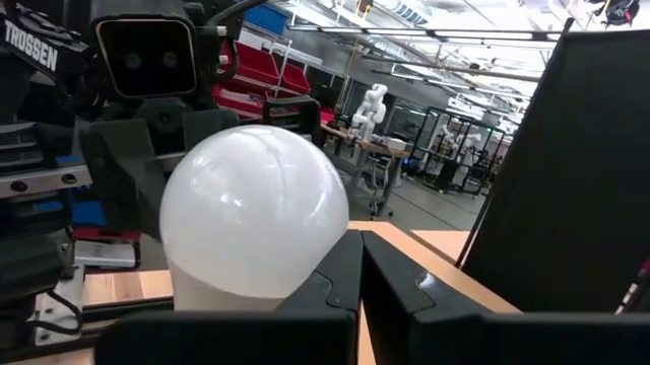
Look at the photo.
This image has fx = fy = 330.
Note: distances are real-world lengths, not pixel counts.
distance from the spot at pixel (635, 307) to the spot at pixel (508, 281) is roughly 315 millimetres
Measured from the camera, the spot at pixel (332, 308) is 57 millimetres away.
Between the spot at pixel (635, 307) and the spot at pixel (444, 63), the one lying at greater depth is the spot at pixel (444, 63).
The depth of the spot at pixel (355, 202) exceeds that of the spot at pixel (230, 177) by 3534 millimetres.
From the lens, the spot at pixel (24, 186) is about 168 millimetres away.
